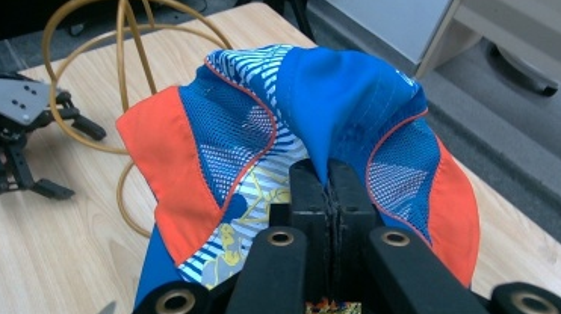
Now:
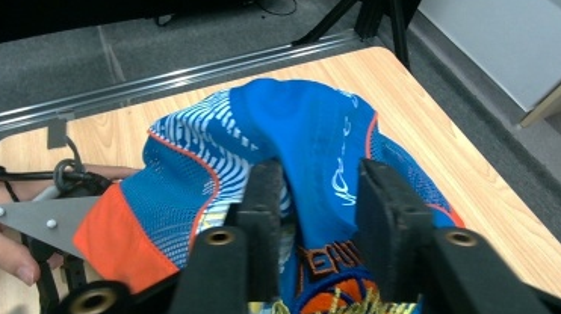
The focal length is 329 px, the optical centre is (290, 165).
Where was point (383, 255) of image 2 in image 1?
on the gripper
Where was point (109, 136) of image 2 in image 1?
hidden
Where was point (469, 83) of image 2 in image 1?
[369, 50]
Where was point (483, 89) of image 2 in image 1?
[381, 53]
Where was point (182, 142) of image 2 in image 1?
moved
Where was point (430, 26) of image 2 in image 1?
[328, 6]
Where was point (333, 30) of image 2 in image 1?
hidden
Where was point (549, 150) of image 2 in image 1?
[441, 93]
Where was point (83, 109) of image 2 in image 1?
hidden
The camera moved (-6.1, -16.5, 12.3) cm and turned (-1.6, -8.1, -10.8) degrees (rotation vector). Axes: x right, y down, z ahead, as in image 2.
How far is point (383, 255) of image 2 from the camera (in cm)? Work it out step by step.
In image 1: it moves with the camera, so can't triangulate
Estimated depth ≈ 7.7 cm
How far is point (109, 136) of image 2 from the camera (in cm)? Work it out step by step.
In image 1: hidden, so can't triangulate
Estimated depth ≈ 42.2 cm
